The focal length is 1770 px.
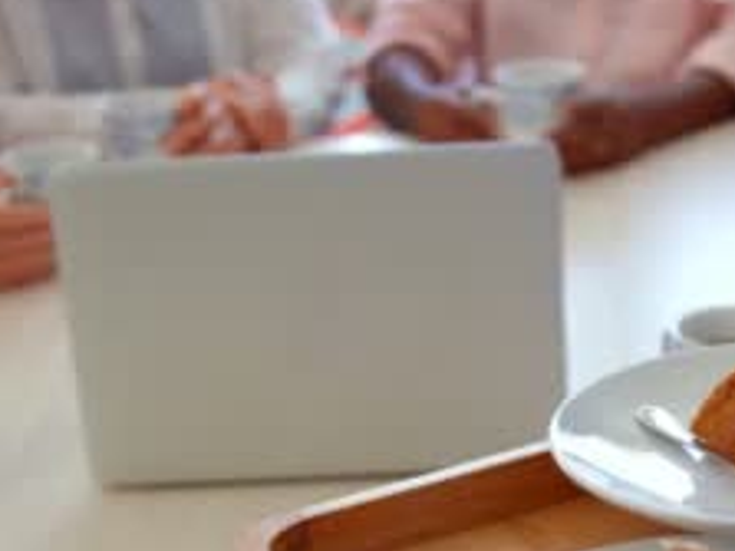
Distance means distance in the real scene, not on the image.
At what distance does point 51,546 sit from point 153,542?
0.07 meters

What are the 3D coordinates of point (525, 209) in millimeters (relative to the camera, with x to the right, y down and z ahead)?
(95, -40, 1065)

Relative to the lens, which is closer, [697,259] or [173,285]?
[173,285]

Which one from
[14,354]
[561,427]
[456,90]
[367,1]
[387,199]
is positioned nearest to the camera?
[561,427]

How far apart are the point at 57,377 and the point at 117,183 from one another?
0.32m

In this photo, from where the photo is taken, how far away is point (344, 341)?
1094 millimetres

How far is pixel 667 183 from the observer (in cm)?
167

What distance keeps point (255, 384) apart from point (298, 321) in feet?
0.16

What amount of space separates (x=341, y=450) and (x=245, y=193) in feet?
0.57

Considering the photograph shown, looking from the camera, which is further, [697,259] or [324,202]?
[697,259]

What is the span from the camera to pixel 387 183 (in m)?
1.06

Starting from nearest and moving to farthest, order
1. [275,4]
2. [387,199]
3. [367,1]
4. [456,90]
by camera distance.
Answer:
[387,199] → [456,90] → [275,4] → [367,1]

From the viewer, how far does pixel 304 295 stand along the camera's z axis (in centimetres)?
108

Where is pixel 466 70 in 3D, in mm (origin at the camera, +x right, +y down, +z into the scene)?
(125, -258, 2247)

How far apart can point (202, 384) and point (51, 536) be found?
0.13m

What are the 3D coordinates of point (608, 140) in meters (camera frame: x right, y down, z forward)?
(0.23, -0.13, 1.72)

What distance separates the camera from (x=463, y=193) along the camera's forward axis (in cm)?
106

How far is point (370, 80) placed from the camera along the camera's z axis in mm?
2029

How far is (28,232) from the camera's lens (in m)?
1.55

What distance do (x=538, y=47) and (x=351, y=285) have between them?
1.31 m

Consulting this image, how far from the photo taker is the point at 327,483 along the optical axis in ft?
3.67

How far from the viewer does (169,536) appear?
3.55 feet

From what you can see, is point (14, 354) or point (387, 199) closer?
point (387, 199)
